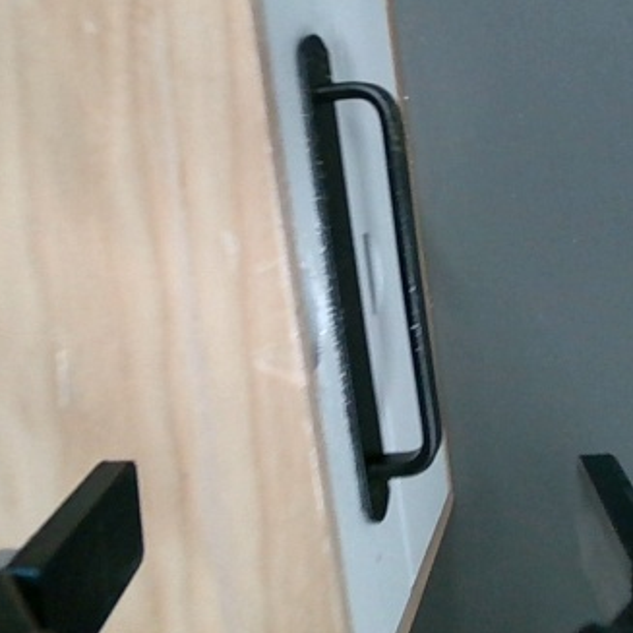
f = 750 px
Q1. Estimate the physical length of the handle @ (378, 467) from the picture.
A1. 16 cm

